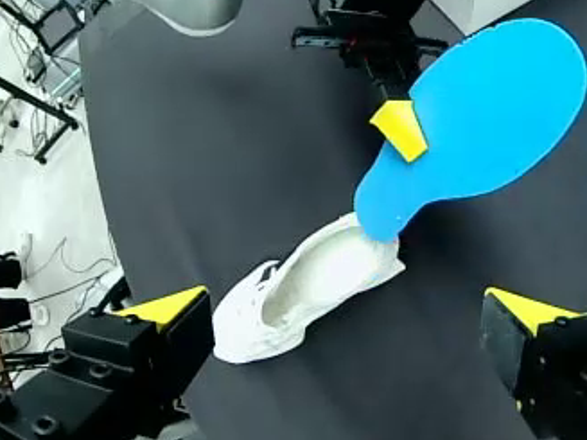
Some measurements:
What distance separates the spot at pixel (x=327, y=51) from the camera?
547 mm
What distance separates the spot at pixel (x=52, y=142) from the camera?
1800 mm
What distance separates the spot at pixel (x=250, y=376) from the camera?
516 mm
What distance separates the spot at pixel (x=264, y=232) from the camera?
536 mm
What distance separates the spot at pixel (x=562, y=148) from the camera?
419 mm
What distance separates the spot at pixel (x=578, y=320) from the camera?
75 mm
